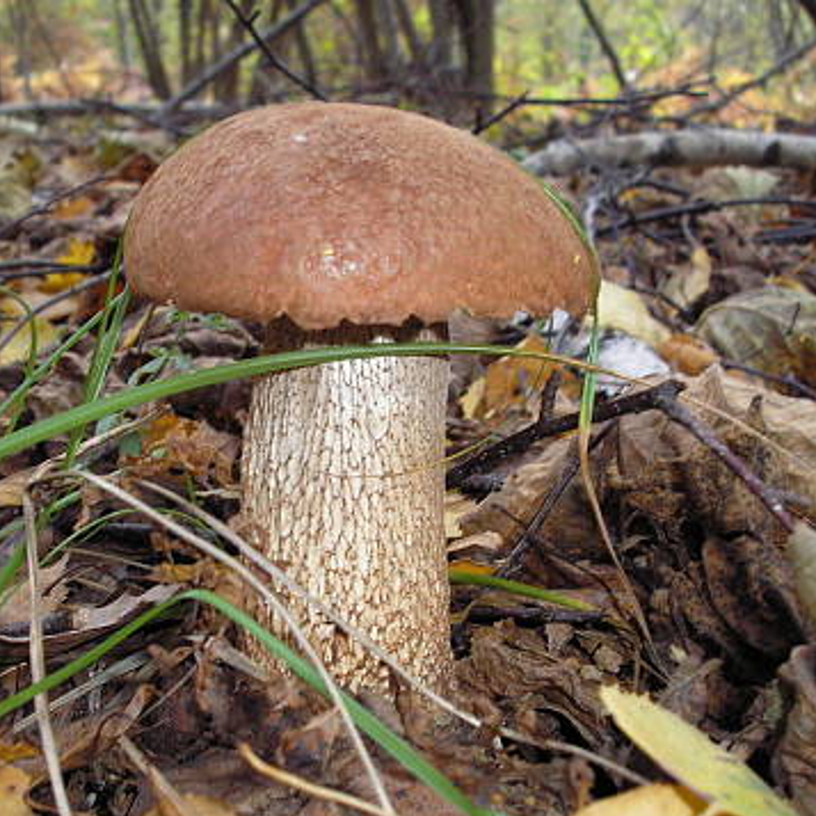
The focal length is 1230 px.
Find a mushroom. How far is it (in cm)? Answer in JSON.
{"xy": [353, 282], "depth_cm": 24.5}
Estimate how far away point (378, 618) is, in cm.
29.7
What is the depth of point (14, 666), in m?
0.306
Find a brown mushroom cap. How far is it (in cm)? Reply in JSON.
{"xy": [350, 222], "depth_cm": 24.7}
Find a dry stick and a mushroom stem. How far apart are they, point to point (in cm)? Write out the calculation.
Dry stick: pixel (376, 648), depth ≈ 24.8 cm
Mushroom stem: pixel (357, 499), depth ≈ 29.7 cm
Offset in the image plane ≈ 3.0 cm
Depth offset = 29.7 − 24.8 = 4.9 cm
Straight-line distance = √(offset in the image plane² + depth offset²) = √(3.0² + 4.9²) = 5.7 cm
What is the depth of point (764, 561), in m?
0.294
